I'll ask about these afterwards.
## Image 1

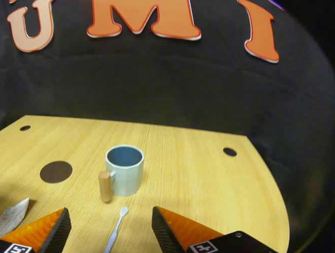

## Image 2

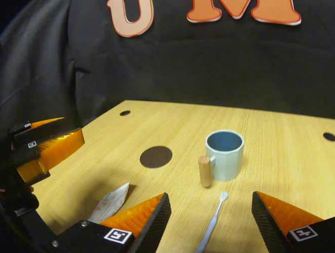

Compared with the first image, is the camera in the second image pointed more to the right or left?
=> left
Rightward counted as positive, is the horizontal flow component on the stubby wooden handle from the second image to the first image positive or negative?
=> negative
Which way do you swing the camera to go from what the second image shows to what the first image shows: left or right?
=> right
